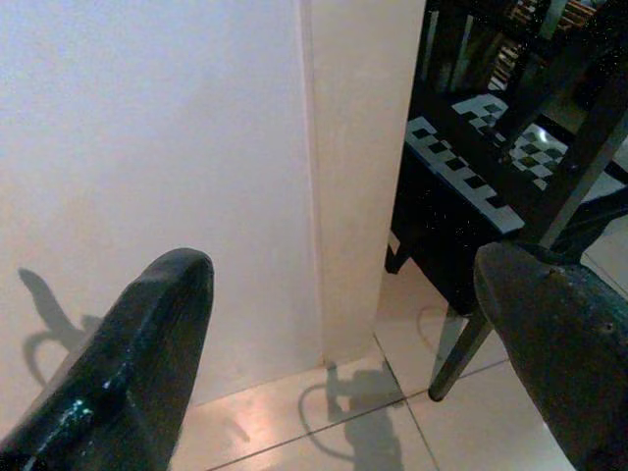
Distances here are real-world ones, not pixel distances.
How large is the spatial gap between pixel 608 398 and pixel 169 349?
0.239ft

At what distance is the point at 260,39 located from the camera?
29.9 cm

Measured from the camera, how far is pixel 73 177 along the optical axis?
0.333 metres

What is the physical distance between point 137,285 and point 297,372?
2.534 feet

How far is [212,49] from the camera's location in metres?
0.293

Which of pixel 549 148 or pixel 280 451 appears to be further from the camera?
pixel 549 148

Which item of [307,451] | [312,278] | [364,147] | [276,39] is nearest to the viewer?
[276,39]

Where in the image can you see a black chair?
(491, 177)

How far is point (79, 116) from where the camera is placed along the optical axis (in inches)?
11.75

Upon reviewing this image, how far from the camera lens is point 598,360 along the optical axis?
64 mm

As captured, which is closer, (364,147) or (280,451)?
(364,147)

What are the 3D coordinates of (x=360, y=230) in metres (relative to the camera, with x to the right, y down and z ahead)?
(0.059, -0.002, 0.499)

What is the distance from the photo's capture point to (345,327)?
70.1 cm

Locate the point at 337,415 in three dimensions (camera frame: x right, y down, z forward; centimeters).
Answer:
(4.5, 34.9, 75.2)

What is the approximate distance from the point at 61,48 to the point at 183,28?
0.080m

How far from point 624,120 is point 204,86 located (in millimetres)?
316

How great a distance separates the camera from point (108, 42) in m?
0.269

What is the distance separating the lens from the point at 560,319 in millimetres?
71
